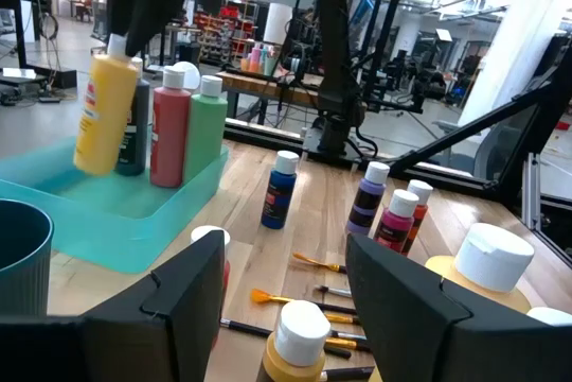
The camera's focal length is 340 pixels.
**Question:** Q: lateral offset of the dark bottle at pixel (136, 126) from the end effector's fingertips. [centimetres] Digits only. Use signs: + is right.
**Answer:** -18.5

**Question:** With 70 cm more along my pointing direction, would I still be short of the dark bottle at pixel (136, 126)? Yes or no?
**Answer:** no

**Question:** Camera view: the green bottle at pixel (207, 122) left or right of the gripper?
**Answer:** left

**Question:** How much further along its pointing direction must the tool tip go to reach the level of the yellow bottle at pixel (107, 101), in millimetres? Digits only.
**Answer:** 293

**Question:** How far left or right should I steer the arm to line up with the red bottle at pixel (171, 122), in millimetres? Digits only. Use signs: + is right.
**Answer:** -128

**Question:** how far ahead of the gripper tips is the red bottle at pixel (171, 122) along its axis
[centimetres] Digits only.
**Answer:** 37.6

